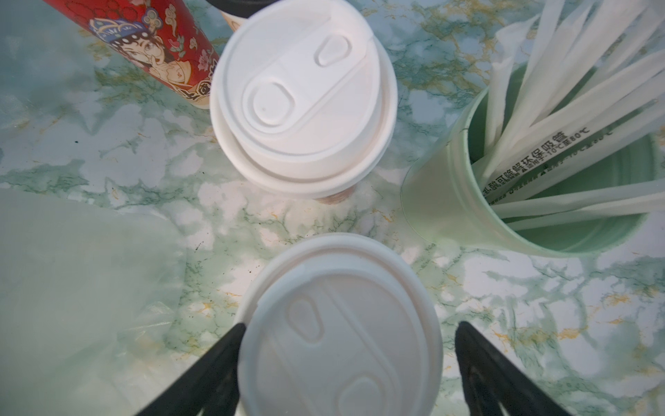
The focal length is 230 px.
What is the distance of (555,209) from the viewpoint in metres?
0.152

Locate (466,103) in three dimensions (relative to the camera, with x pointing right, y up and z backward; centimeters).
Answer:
(15.2, 11.8, -29.4)

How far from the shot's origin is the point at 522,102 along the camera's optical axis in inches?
5.54

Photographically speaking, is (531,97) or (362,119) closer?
(362,119)

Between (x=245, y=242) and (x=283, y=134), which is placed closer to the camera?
(x=283, y=134)

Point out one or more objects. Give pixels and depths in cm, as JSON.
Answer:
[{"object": "white-lidded red paper cup", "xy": [338, 363], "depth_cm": 8.4}]

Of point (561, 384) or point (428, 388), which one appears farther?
point (561, 384)

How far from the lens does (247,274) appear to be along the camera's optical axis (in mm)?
258

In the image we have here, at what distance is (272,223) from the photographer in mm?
266

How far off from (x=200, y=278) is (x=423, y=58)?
366 mm

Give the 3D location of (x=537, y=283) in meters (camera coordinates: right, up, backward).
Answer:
(0.220, -0.086, -0.268)

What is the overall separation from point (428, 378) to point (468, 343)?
19 mm

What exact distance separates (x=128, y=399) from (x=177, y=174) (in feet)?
0.728

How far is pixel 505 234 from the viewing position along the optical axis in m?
0.124

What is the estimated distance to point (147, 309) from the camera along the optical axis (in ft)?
0.820

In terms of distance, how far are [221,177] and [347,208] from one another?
152 mm

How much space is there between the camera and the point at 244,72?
4.12 inches

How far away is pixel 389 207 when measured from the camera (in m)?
0.274
